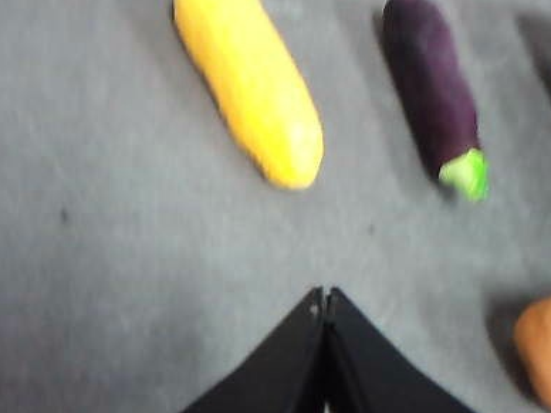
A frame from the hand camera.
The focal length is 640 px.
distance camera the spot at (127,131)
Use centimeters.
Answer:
I'd say 30.4 cm.
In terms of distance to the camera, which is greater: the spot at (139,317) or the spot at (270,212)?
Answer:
It's the spot at (270,212).
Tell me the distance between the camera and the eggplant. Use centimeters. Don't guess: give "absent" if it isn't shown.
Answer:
37.2 cm.
